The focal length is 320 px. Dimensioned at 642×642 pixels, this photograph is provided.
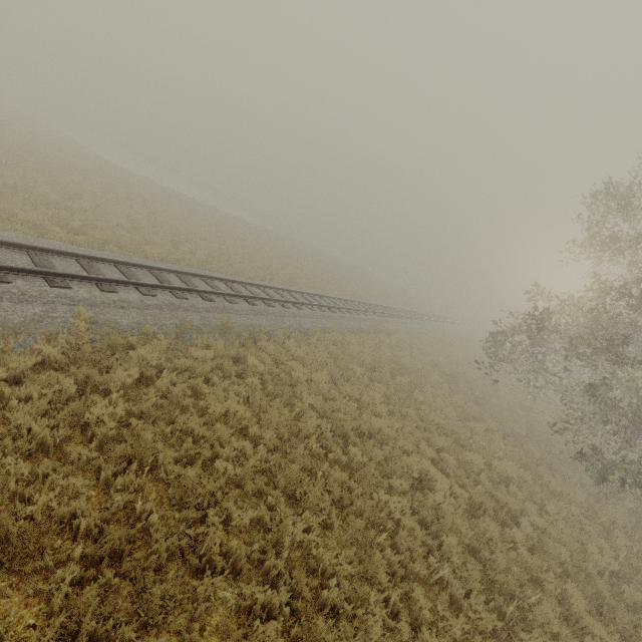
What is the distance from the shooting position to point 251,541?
5.10m

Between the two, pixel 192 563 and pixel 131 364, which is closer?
pixel 192 563

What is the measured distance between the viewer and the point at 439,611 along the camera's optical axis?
5.16 metres

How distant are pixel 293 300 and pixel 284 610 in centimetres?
1267

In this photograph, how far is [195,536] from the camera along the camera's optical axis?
4809 mm

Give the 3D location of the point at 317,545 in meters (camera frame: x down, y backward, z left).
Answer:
(3.75, -5.37, 0.06)

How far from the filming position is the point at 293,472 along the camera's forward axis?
6.04 meters

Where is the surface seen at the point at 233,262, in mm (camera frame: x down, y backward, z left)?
(-3596, -19672, 5379)

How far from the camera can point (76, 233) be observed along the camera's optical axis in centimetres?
1305

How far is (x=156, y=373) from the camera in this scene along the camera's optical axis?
24.7ft

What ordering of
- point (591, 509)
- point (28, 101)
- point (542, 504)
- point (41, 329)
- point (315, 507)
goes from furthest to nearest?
point (28, 101) → point (591, 509) → point (542, 504) → point (41, 329) → point (315, 507)

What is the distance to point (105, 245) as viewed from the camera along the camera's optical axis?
1262cm

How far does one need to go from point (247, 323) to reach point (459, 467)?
8461 mm

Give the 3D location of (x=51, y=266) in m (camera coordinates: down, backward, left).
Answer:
(-1.43, -8.40, 7.05)

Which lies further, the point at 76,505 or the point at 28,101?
the point at 28,101

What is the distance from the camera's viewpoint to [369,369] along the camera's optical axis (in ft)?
47.3

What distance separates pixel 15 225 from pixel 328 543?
1287 cm

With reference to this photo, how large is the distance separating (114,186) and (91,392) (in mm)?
23426

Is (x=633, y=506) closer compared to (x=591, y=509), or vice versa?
(x=591, y=509)

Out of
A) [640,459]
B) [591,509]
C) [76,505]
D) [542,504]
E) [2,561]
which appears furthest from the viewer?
[591,509]

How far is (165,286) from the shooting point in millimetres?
10266

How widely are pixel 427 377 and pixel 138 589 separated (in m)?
15.0
